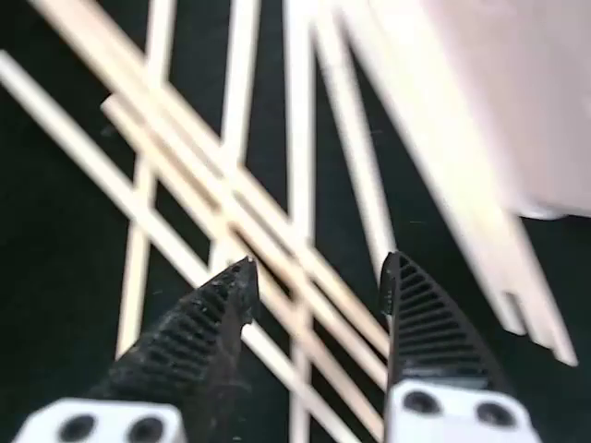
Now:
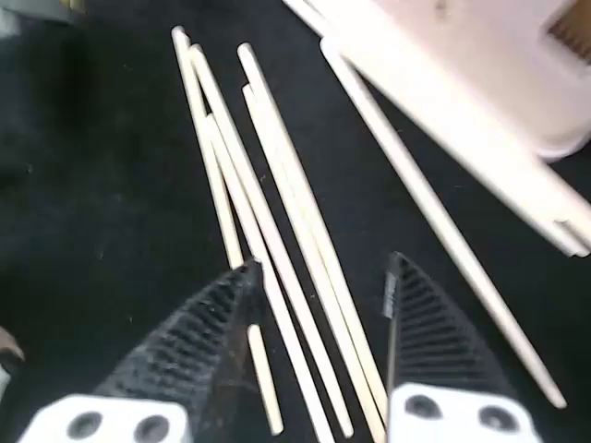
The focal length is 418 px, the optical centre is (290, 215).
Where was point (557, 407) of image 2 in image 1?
out of view
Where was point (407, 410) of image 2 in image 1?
on the gripper
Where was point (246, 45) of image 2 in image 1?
out of view
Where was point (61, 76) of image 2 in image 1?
out of view
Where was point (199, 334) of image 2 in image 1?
on the gripper
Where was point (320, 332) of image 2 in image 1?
hidden
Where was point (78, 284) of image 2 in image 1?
out of view
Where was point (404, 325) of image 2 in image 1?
on the gripper
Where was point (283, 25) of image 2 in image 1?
out of view
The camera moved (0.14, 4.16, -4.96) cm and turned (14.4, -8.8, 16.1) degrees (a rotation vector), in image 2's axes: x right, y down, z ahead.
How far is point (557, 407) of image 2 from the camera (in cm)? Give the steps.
In image 1: out of view, so can't triangulate
Estimated depth ≈ 18.5 cm
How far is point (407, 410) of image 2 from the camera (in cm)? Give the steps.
In image 1: it moves with the camera, so can't triangulate
Estimated depth ≈ 7.8 cm
